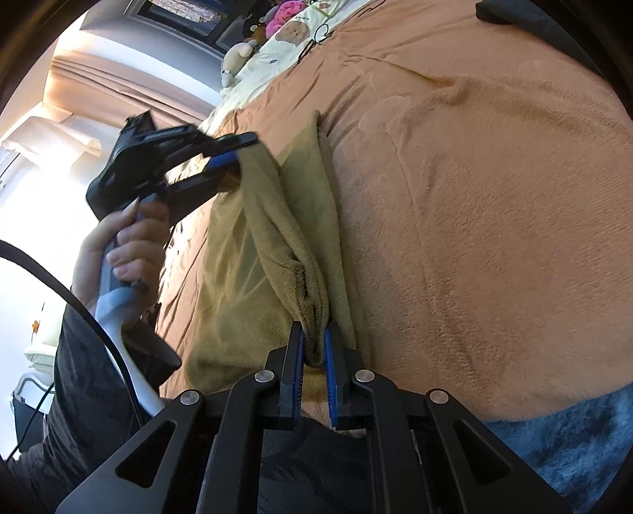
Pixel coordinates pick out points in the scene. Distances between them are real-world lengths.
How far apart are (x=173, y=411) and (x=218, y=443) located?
0.020 m

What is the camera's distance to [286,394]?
7.2 cm

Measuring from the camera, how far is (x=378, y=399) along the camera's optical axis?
66 millimetres

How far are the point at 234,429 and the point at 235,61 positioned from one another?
1.915 m

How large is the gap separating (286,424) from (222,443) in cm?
2.3

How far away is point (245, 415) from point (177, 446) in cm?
2.2

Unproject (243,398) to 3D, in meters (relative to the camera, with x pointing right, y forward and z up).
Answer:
(-0.021, 0.066, -0.040)

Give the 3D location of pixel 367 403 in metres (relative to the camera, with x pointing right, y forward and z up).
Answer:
(0.017, 0.069, -0.044)

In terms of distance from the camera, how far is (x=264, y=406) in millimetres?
68

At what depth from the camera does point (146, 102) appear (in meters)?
1.216

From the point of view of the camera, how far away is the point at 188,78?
1.249 metres

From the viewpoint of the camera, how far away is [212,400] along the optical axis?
0.068 m

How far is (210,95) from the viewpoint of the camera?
55.41 inches

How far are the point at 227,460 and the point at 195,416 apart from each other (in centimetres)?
2.0

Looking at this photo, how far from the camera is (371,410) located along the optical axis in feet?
0.217

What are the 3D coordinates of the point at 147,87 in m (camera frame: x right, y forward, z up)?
(-1.158, 1.148, 1.229)

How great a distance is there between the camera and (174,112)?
1356 mm
